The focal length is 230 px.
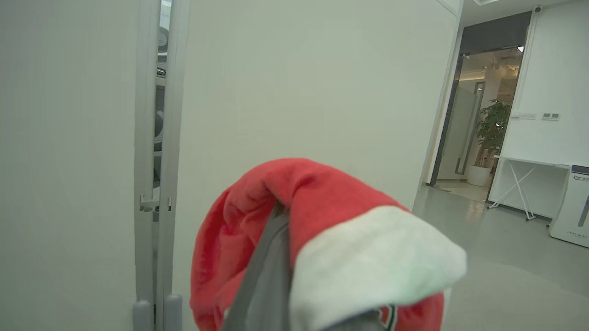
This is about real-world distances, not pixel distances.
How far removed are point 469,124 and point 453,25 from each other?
3.846m

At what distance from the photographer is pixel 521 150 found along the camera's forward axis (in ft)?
8.752

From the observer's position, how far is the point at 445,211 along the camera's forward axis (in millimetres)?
2614

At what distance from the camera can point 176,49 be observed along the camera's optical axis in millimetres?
455

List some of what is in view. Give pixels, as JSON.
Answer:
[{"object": "red garment", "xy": [322, 193]}]

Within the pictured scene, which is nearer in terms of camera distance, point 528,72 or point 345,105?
point 345,105

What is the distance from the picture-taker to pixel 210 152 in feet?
1.741

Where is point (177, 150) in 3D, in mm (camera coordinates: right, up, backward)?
(-261, 33, -497)

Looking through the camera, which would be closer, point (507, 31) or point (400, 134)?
point (400, 134)

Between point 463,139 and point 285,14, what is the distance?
4444 mm

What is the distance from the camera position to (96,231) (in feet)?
1.484

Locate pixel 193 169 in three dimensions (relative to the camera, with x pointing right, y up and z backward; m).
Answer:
(-0.234, -0.010, -0.521)

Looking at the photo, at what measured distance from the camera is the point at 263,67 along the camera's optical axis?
54.5cm

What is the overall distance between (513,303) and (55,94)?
103.0 centimetres

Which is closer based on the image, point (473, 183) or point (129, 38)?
point (129, 38)

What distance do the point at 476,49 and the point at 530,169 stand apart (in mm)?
1892

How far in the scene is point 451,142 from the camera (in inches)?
146.47

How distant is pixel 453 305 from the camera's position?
1.526 feet
